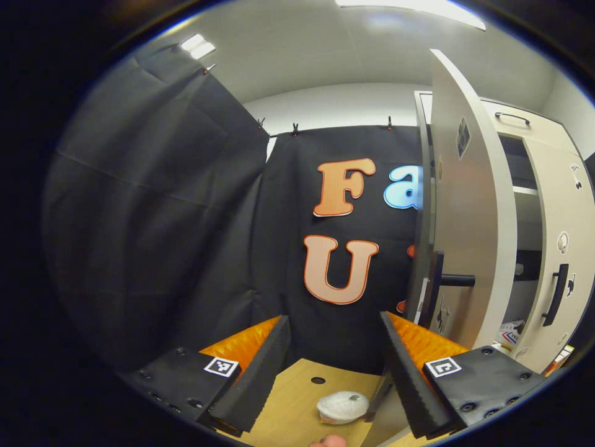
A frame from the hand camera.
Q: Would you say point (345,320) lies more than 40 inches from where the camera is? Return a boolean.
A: false
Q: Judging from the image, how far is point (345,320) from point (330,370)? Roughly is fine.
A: It's about 12 inches.
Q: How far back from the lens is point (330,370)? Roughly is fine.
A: Its depth is about 27 inches.
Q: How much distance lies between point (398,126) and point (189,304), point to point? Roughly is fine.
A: Straight line: 55 inches.
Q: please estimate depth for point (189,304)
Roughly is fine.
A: About 25 inches.
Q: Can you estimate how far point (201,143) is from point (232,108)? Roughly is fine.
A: 13 inches or so.
